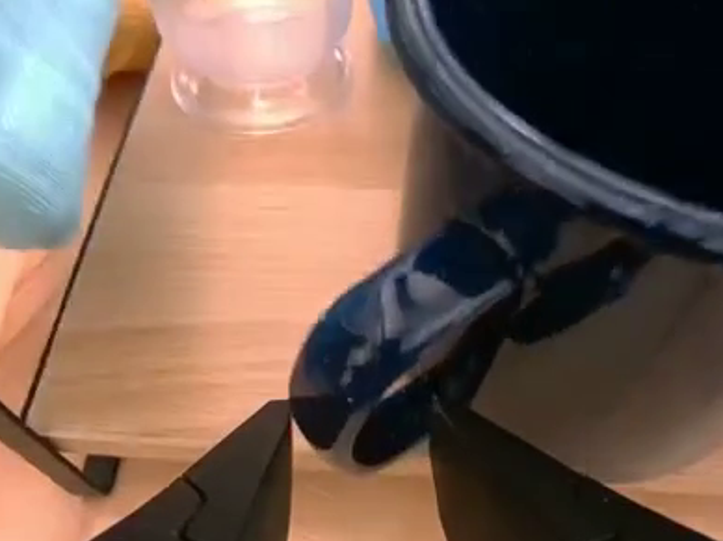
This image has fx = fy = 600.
For the fingers to point straight at the glossy navy handle at [396, 344], how much horizontal and vertical travel is needed? Answer in a sentence.
Answer:
Getting the TCP in line with the glossy navy handle at [396, 344] takes 0.1 inches to the right and 0.8 inches up.
